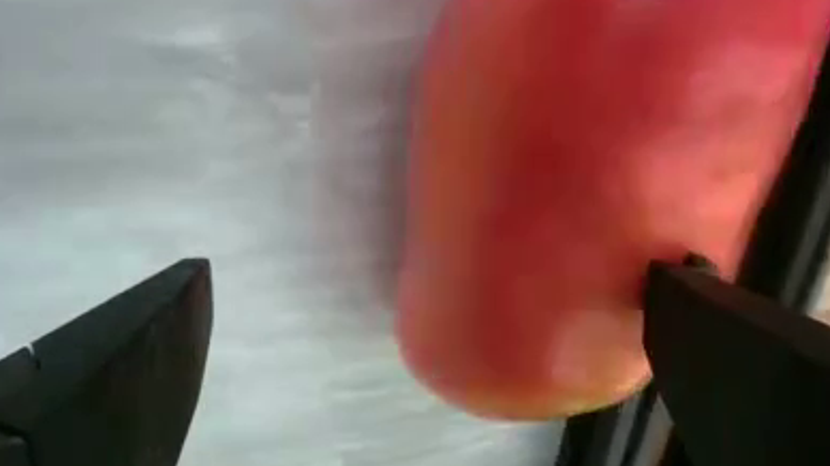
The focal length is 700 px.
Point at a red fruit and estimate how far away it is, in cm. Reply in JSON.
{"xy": [629, 41], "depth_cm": 10.2}
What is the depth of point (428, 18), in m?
0.15
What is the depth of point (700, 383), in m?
0.09
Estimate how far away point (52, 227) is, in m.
0.14
